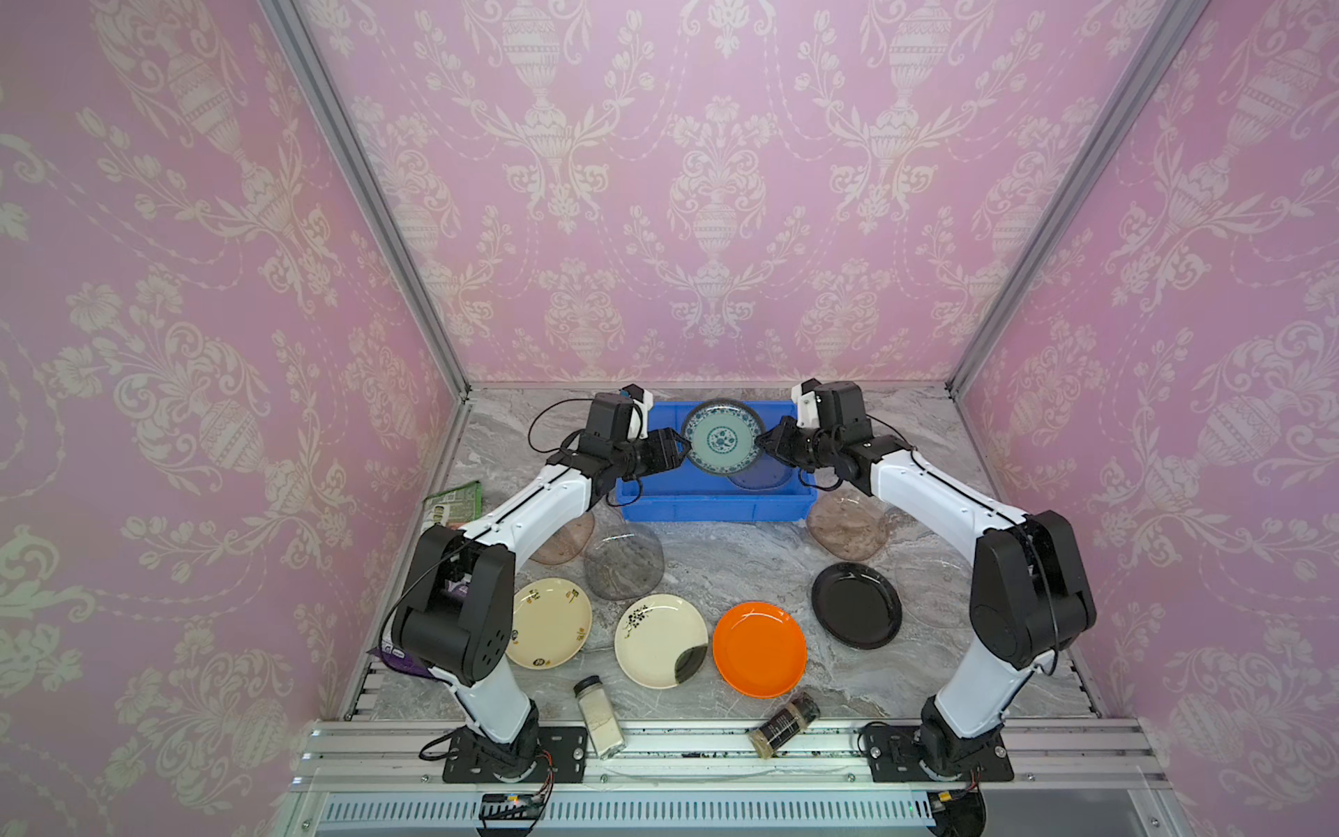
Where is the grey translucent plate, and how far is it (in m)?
(624, 560), 0.956 m
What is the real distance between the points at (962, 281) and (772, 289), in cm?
38.6
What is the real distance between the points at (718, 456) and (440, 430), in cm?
68.8
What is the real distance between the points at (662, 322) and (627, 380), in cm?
20.1
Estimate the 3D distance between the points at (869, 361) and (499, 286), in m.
0.84
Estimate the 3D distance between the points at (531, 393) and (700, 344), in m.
0.42
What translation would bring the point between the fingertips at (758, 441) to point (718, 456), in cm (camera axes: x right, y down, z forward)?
-7.1, 2.7, -0.5
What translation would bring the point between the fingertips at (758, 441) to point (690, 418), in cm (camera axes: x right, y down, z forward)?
-12.0, -4.0, 2.0
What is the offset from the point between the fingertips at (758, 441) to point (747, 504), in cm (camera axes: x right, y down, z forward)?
-1.1, 12.0, 5.8
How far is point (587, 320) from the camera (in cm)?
113.0
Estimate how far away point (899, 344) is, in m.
1.19
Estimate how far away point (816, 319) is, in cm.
112.9
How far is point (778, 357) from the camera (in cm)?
121.1
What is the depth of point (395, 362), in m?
1.01
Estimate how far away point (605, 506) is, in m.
1.03
